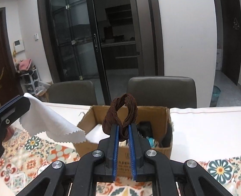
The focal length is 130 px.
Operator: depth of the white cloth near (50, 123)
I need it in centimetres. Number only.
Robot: 15.5
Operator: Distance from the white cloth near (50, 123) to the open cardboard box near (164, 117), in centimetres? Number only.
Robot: 30.5
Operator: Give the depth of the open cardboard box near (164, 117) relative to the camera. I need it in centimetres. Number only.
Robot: 36.7
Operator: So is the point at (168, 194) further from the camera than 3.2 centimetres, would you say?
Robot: yep
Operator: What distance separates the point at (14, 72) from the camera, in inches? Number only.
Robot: 62.2
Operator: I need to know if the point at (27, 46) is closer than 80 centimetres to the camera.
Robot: nope
